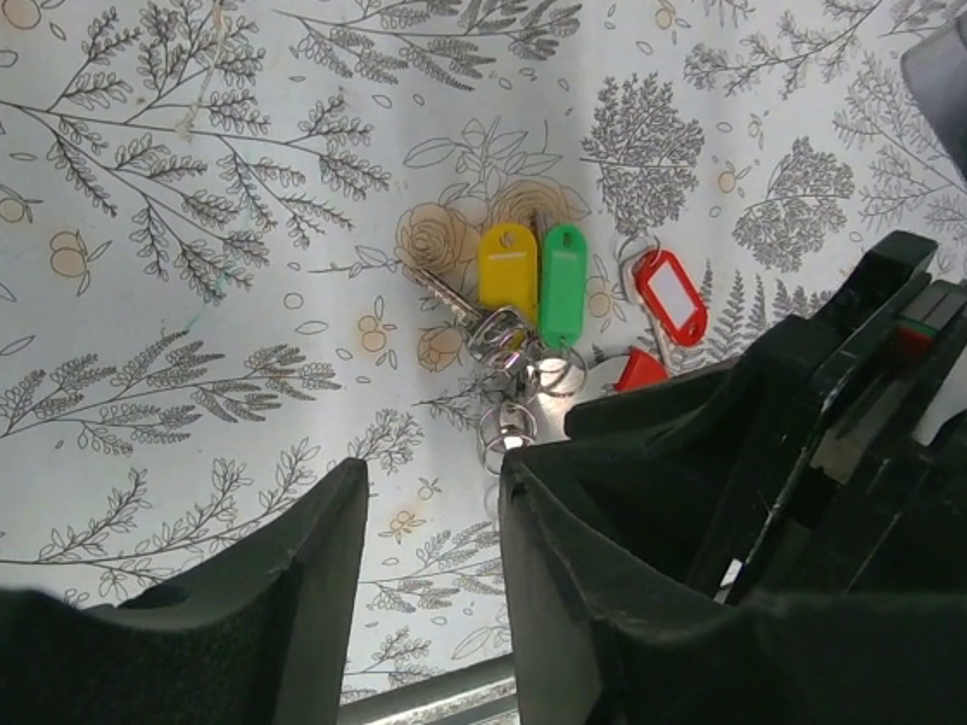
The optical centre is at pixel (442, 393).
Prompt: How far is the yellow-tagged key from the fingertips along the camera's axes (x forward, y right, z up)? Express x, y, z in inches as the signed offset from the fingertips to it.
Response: [3.8, 1.1, 2.8]

